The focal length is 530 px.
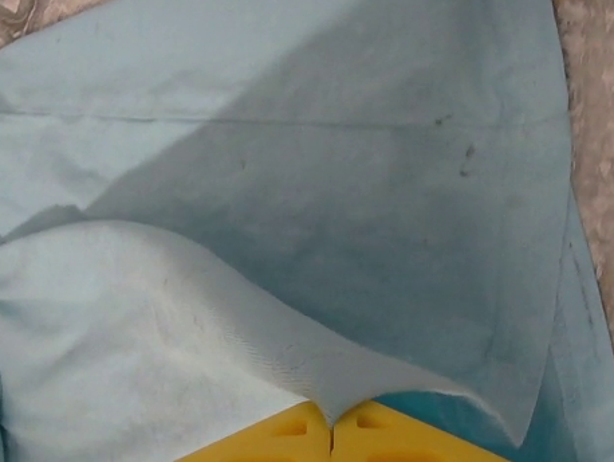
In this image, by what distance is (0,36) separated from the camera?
0.329m

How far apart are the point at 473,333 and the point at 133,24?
0.703ft

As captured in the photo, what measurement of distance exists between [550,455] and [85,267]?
0.262 m

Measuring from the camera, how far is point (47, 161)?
1.048 feet

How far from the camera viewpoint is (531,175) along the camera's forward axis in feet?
0.566

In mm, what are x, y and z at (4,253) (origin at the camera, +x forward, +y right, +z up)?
(360, -205, -15)

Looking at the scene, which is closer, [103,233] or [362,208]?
[362,208]

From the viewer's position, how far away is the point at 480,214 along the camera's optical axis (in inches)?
7.39

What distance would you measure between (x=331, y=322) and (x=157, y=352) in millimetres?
117

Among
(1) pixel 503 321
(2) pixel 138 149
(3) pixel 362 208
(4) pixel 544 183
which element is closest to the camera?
(4) pixel 544 183

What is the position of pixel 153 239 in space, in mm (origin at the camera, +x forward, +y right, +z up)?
(273, -79, -4)

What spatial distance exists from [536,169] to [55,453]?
0.409 m

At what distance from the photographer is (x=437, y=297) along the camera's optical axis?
207mm

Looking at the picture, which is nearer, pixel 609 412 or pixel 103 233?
pixel 609 412

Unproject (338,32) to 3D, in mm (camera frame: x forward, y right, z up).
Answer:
(199, 12, 76)

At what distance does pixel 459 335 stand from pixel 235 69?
0.482ft

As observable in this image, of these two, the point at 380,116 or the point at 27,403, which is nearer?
the point at 380,116

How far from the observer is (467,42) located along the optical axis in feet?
0.569

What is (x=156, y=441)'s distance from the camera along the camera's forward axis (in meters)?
0.327

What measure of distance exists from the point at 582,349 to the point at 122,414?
0.280 m

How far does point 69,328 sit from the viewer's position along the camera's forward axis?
0.347m

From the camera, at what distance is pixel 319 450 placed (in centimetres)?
7.2

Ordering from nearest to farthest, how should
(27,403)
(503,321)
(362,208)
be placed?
(503,321)
(362,208)
(27,403)
